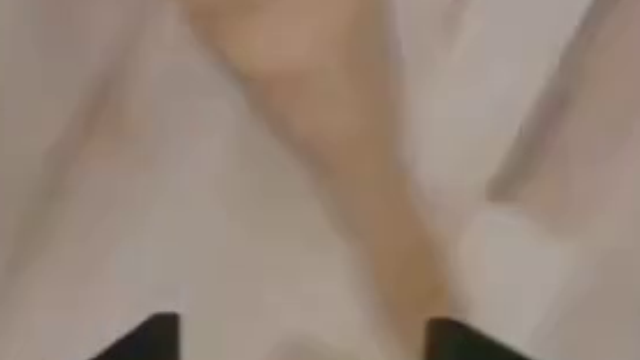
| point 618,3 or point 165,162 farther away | point 618,3 |
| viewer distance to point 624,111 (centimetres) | 27.5 |
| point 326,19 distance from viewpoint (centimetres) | 24.3 |
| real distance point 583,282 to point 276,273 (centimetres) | 11.3 |
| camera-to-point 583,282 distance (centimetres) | 27.8 |
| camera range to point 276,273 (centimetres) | 24.7 |
